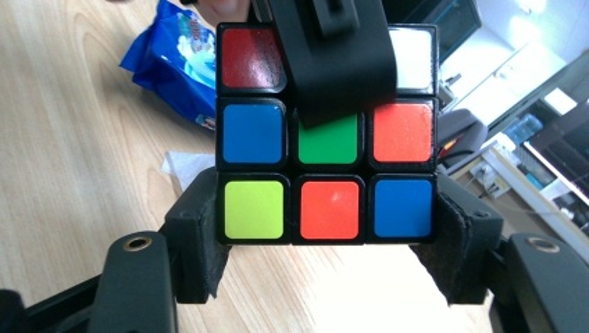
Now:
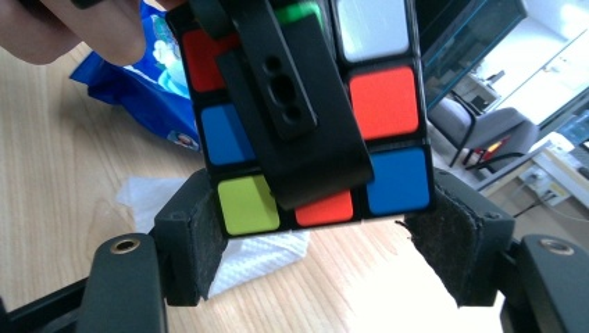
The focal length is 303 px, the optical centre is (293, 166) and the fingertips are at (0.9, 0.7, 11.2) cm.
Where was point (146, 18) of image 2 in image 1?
[173, 15]
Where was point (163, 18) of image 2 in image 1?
[186, 16]
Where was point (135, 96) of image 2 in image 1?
[171, 84]
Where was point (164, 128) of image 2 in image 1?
[194, 112]
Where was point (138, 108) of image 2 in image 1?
[171, 95]
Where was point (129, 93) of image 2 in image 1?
[166, 81]
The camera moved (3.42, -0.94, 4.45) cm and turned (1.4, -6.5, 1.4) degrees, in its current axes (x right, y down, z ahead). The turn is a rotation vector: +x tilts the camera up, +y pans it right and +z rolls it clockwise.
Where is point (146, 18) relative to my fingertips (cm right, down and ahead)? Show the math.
Match in image 1: (173, 15)
Lens distortion: small
With the camera's turn undone = (173, 15) rotated by (-1.4, 6.5, -1.4) degrees = (209, 32)
Parallax in x = 209 - 146 = 63 px
Pixels from centre = 209 - 293 = -84 px
Depth = (focal length · move right - pixels from centre · move ahead) / parallax = (303 · 3.42 - (-84) · 4.45) / 63 = (1036.26 - (-373.8)) / 63 = 1410.06 / 63 = 22.4 cm
Right of the camera = (x - centre x) · depth / focal length = (146 - 293) · 22.4 / 303 = -10.9 cm
Down from the camera = (y - centre y) · depth / focal length = (18 - 166) · 22.4 / 303 = -10.9 cm
Offset = (right, down, depth) - fingertips = (-10.9, -10.9, 22.4) - (0.9, 0.7, 11.2) = (-11.8, -11.6, 11.2) cm
Between the fingers? no
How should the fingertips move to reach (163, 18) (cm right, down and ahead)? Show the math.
Match in image 1: (186, 16)
Lens distortion: small
With the camera's turn undone = (186, 16) rotated by (-1.4, 6.5, -1.4) degrees = (221, 32)
Parallax in x = 221 - 163 = 58 px
Pixels from centre = 221 - 293 = -72 px
Depth = (focal length · move right - pixels from centre · move ahead) / parallax = (303 · 3.42 - (-72) · 4.45) / 58 = (1036.26 - (-320.4)) / 58 = 1356.66 / 58 = 23.4 cm
Right of the camera ≈ -10.2 cm
Down from the camera ≈ -11.5 cm
Offset = (right, down, depth) - fingertips = (-10.2, -11.5, 23.4) - (0.9, 0.7, 11.2) = (-11.1, -12.2, 12.2) cm
Between the fingers? no
